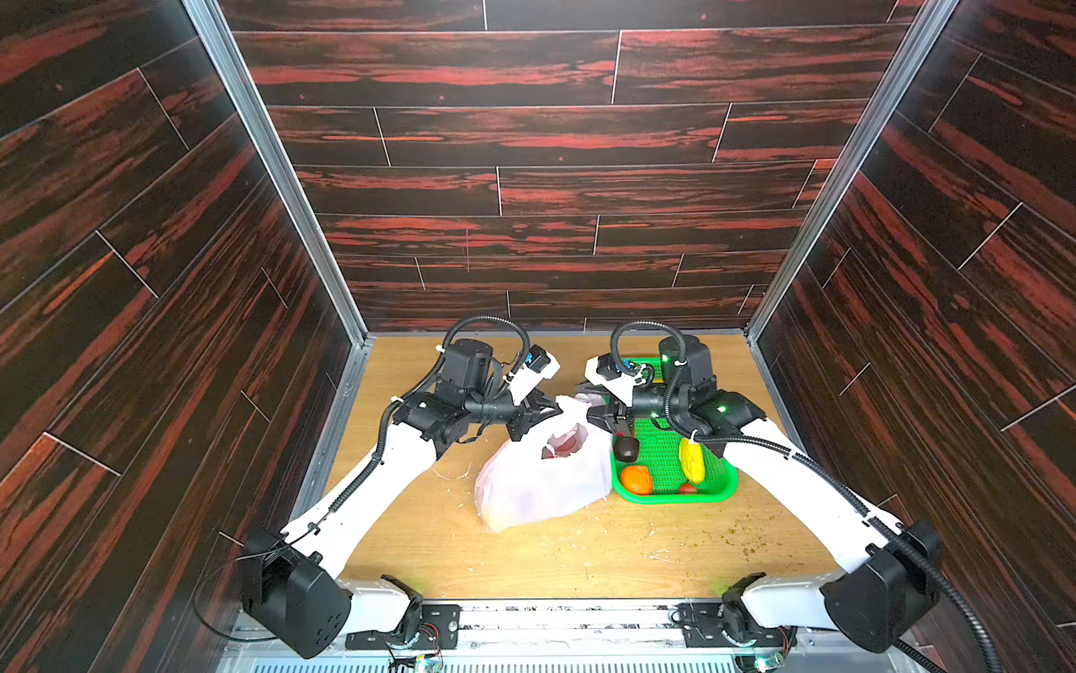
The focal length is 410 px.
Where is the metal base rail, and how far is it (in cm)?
(504, 636), 76.0 cm
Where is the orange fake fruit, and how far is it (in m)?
(637, 479), 0.867 m
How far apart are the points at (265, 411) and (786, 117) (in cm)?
118.7
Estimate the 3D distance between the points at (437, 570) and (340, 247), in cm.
79.4
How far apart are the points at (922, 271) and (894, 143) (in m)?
0.266
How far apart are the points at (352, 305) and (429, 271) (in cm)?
27.2
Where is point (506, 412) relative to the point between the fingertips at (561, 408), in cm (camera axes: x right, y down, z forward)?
-9.0, 0.0, -7.5
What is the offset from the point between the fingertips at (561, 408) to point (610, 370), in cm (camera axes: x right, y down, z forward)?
6.0, -6.5, -12.9
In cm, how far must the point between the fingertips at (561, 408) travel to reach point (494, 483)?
18.3
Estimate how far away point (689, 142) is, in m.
0.825
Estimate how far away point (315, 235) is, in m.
0.974
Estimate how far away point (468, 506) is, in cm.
89.8
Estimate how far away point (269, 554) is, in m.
0.404
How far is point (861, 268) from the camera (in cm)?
83.6
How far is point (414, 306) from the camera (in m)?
1.156
